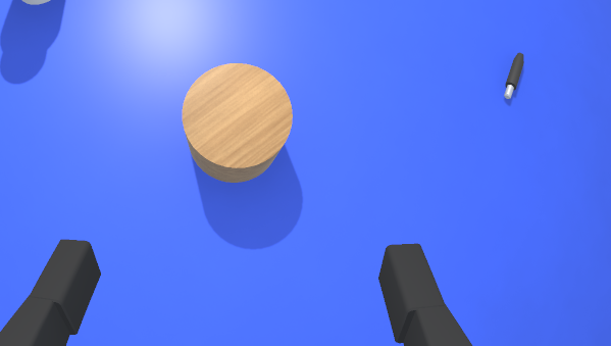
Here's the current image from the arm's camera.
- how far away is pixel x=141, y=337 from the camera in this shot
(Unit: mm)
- Approximately 196 mm.
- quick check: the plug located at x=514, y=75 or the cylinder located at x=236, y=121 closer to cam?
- The cylinder is closer to the camera.
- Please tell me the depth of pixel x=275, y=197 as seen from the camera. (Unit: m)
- 0.226 m, roughly.
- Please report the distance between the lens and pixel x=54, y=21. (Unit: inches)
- Looks like 8.5 in.
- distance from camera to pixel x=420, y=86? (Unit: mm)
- 260 mm.
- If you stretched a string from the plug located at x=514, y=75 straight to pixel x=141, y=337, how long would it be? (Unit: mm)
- About 307 mm, straight-line.
